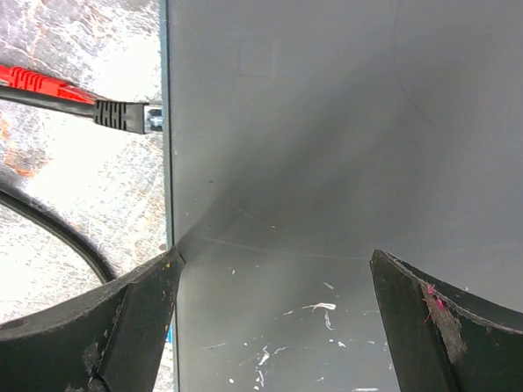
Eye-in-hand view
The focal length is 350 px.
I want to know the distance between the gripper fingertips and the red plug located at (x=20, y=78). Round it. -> Looks like 15 cm.
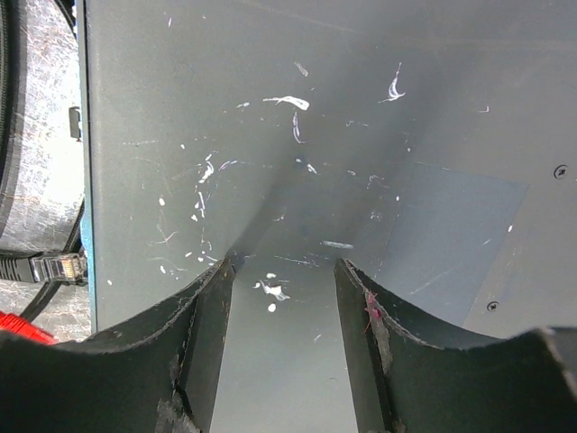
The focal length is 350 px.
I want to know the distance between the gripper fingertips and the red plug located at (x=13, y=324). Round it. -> Looks like 17 cm.
